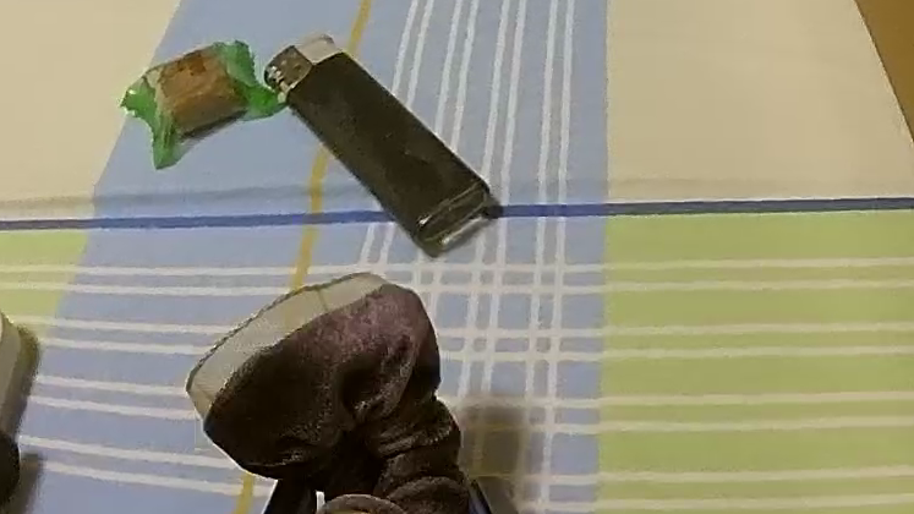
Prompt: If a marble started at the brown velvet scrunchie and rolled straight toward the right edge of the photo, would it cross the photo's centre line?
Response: Yes.

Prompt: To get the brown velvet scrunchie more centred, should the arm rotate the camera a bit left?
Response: Yes.

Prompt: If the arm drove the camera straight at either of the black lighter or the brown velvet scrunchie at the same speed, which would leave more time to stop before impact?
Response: The black lighter.

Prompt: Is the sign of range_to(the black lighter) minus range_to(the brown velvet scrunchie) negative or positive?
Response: Positive.

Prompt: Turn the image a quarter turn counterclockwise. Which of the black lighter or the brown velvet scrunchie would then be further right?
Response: The brown velvet scrunchie.

